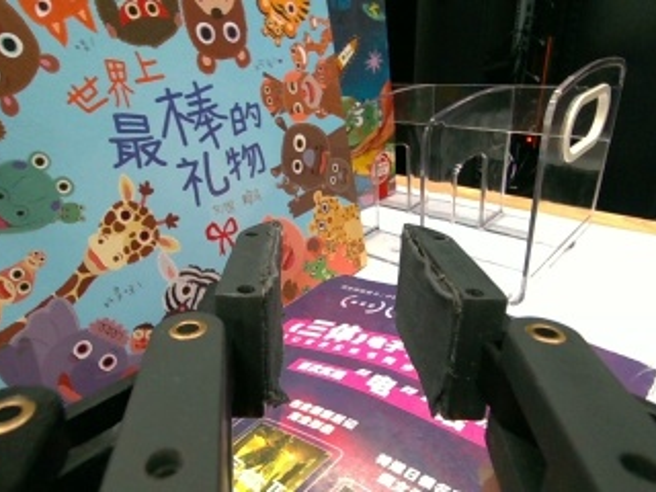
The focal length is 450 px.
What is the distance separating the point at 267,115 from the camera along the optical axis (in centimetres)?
27.6

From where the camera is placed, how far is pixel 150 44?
218 mm

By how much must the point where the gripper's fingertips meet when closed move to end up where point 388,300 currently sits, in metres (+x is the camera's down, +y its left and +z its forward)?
(0.025, -0.032, 0.147)

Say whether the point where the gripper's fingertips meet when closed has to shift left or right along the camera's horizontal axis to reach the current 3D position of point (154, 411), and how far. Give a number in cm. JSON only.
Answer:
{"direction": "left", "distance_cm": 2.4}

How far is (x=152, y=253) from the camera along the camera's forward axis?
0.762 ft

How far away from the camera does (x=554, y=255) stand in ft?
1.192

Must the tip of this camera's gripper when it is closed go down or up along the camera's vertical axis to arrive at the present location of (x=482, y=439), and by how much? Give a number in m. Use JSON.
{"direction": "down", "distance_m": 0.066}

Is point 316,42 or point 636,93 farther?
point 636,93

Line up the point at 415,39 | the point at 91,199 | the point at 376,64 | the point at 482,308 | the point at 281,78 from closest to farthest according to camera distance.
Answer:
the point at 482,308
the point at 91,199
the point at 281,78
the point at 376,64
the point at 415,39

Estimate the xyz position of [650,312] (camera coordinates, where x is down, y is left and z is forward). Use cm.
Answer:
(4.3, -20.9, 29.9)

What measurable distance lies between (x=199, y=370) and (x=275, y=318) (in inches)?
0.93

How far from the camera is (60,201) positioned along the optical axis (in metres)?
0.197

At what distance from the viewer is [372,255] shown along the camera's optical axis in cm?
39.5

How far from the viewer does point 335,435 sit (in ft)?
0.573

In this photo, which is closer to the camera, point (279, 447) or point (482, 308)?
point (482, 308)

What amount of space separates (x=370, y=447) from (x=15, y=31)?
22.2cm

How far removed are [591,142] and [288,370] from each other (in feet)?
0.888

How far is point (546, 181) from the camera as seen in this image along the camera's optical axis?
0.934 ft

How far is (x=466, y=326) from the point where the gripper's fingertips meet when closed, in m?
0.041

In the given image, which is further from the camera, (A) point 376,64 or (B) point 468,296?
(A) point 376,64

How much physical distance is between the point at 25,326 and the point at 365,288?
0.587ft

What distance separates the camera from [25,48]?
0.595 feet

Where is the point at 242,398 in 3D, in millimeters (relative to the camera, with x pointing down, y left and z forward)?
(27, 15, 78)

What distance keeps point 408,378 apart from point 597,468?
0.155 metres

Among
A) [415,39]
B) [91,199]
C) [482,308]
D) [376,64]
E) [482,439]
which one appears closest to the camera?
[482,308]

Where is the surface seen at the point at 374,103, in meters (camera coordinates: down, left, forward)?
(-0.147, -0.047, 0.463)

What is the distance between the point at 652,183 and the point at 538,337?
1.712 metres
